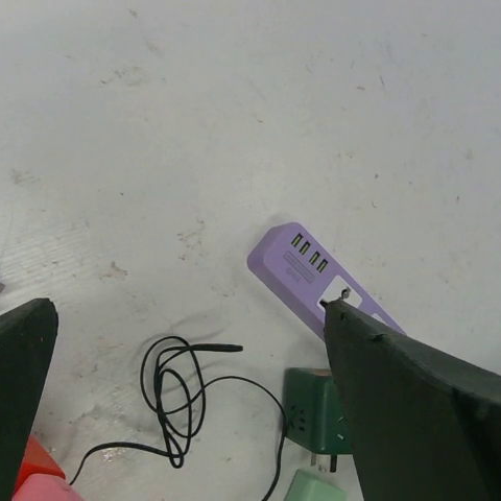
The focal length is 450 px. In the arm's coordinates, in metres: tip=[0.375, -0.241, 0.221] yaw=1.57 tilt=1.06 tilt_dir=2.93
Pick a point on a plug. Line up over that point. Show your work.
Plug: pixel (312, 404)
Where the gripper would land: (102, 311)
Error right in the image ≈ 0.153 m
Error up in the image ≈ -0.069 m
Image right, in the arm's axes = (cos(yaw), sin(yaw)) = (cos(1.57), sin(1.57)) = (0.001, 1.000)
Image up, in the arm's axes = (-sin(yaw), cos(yaw)) = (-1.000, 0.001)
Move = error right × image right + error up × image up = 0.153 × (0.001, 1.000) + (-0.069) × (-1.000, 0.001) = (0.069, 0.153) m
New position = tip + move = (0.375, -0.241) + (0.069, 0.153) = (0.444, -0.088) m
Length of the move = √(0.069² + 0.153²) = 0.168 m
Lined up before moving (within 0.02 m)? 0.168 ≥ 0.02, so no
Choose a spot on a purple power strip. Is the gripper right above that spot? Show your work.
Purple power strip: pixel (290, 261)
Where the gripper would land: (102, 311)
Error right in the image ≈ 0.144 m
Error up in the image ≈ 0.042 m
Image right, in the arm's axes = (cos(yaw), sin(yaw)) = (cos(1.57), sin(1.57)) = (0.001, 1.000)
Image up, in the arm's axes = (-sin(yaw), cos(yaw)) = (-1.000, 0.001)
Move = error right × image right + error up × image up = 0.144 × (0.001, 1.000) + 0.042 × (-1.000, 0.001) = (-0.042, 0.144) m
New position = tip + move = (0.375, -0.241) + (-0.042, 0.144) = (0.333, -0.097) m
Length of the move = √((-0.042)² + 0.144²) = 0.150 m
Lined up (within 0.02 m)? 0.150 ≥ 0.02, so no
